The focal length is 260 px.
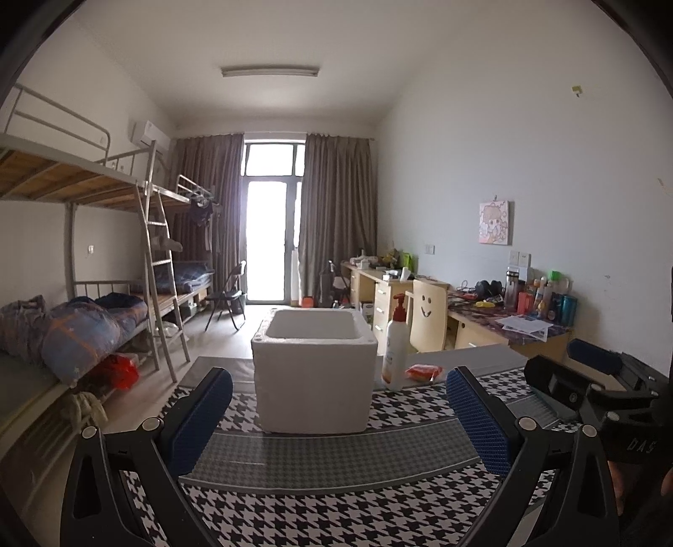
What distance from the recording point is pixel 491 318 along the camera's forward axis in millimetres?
1033

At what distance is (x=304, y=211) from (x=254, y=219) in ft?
2.636

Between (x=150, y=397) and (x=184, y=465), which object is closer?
(x=184, y=465)

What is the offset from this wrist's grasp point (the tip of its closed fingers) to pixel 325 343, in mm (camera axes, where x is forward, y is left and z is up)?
(201, 17, -31)

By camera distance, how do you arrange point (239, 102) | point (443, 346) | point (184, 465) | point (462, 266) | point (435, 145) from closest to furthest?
point (184, 465) < point (443, 346) < point (462, 266) < point (435, 145) < point (239, 102)

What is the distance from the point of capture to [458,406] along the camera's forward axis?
9.4cm

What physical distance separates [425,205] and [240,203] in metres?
2.637

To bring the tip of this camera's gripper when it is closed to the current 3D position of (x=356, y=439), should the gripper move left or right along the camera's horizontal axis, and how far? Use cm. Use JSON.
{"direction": "right", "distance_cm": 2.8}

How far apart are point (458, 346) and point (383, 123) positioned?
3.658 m

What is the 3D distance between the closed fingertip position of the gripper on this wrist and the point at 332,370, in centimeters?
22.1

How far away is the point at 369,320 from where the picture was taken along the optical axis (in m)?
2.761

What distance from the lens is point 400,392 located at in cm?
49.3

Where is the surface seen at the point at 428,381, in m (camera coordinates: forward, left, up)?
(0.521, -0.196, -0.192)

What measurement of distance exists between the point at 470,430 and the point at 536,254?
1565 millimetres

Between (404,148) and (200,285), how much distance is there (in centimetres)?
312.2

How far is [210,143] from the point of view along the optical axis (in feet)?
10.441

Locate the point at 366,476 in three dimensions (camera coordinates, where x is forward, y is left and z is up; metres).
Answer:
(0.279, -0.036, -0.242)

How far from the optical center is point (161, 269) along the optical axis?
289.2cm

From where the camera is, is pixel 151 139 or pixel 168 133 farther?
pixel 168 133

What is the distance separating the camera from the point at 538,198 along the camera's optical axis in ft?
3.600

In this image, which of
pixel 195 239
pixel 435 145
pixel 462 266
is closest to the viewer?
pixel 462 266

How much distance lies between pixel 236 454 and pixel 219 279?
366.4cm

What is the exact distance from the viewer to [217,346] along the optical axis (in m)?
2.355

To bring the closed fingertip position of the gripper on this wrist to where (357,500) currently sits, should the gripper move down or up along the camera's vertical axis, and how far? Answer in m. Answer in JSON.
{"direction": "down", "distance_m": 0.215}

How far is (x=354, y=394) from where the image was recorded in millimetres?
352

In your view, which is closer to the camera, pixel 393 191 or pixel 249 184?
pixel 393 191

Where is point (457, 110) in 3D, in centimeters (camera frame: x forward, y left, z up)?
(168.3, -104.1, 160.2)
